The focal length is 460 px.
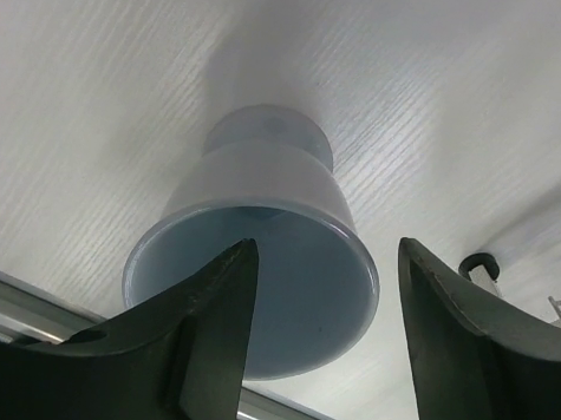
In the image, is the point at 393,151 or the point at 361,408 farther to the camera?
the point at 361,408

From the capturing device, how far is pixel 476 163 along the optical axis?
0.231m

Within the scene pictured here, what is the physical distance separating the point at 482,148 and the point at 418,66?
57 millimetres

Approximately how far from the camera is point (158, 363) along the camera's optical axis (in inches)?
2.74

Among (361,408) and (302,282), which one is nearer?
(302,282)

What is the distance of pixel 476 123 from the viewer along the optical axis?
21.8 centimetres

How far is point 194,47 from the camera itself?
0.202 metres

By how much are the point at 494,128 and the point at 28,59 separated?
0.217 metres

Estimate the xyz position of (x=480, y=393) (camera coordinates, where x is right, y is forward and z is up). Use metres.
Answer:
(0.030, 0.068, -0.028)

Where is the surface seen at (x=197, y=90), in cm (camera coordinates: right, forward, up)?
(-3.7, 21.3, 5.5)

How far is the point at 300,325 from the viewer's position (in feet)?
0.599

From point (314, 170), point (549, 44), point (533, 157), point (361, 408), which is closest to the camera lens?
point (314, 170)

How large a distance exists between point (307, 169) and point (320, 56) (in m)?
0.063

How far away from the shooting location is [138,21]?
196 millimetres

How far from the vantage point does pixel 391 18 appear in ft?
0.627

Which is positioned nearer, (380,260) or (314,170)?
(314,170)

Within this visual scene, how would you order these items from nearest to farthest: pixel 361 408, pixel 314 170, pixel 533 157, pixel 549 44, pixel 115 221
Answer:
pixel 314 170, pixel 549 44, pixel 533 157, pixel 115 221, pixel 361 408

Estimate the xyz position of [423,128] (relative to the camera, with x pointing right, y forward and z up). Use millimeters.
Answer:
(70, 220, 40)

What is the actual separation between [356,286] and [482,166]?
0.376 ft

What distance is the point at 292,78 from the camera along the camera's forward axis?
208 mm

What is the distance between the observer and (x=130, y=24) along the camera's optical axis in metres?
0.197

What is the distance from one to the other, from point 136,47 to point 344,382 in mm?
264

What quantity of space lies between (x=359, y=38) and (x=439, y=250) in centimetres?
13.5
